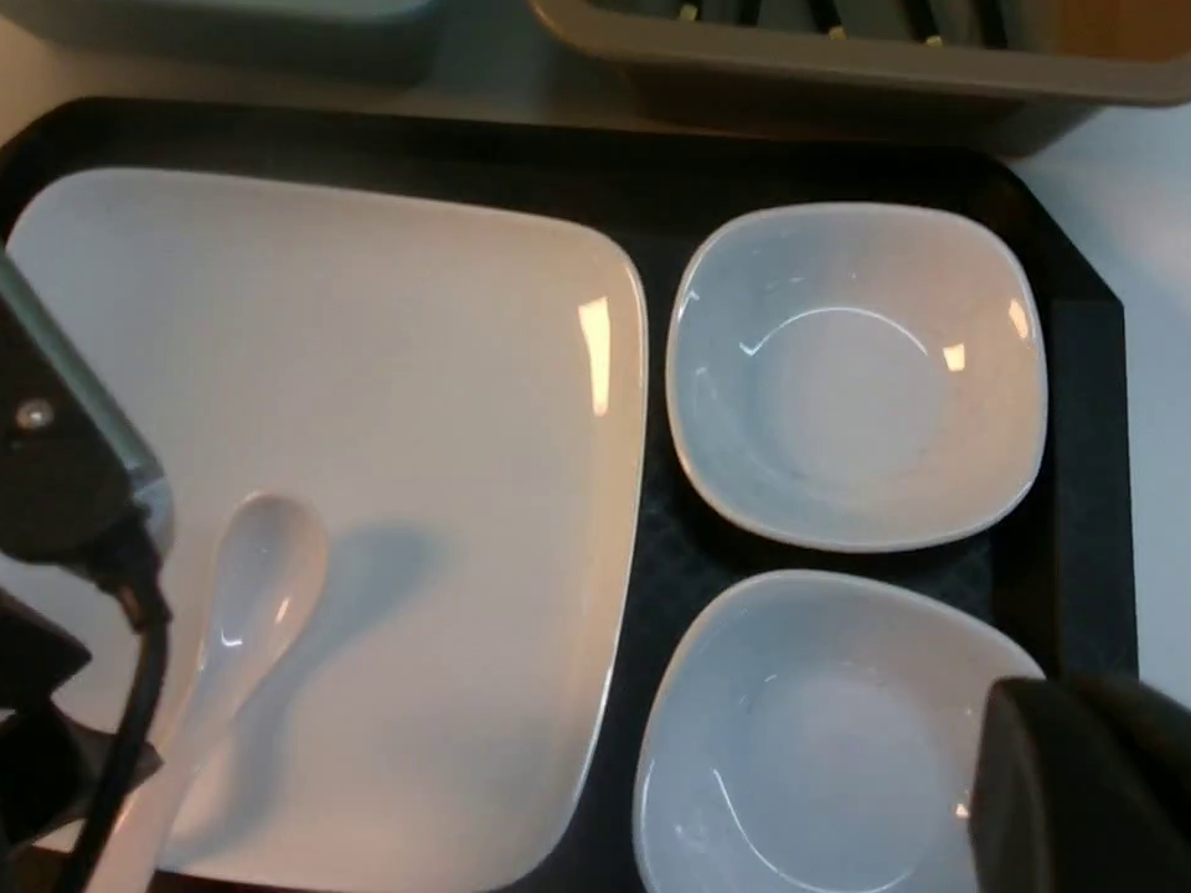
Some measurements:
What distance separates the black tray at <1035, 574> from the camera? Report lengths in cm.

Looks like 37.0 cm.

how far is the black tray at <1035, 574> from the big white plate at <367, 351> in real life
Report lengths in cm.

roughly 24.5 cm

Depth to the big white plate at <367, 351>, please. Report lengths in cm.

The depth is 40.9 cm.

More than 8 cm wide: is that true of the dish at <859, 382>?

Yes.

